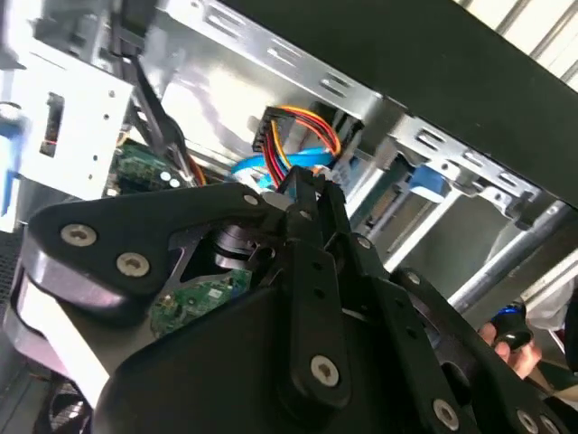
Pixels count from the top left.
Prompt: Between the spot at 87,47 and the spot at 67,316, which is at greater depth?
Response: The spot at 87,47.

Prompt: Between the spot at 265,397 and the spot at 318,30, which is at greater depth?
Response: The spot at 318,30.

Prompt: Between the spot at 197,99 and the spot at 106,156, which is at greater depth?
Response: The spot at 197,99.

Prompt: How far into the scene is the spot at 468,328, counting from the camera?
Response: Approximately 4 in.

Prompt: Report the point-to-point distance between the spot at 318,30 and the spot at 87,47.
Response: Approximately 5 in.

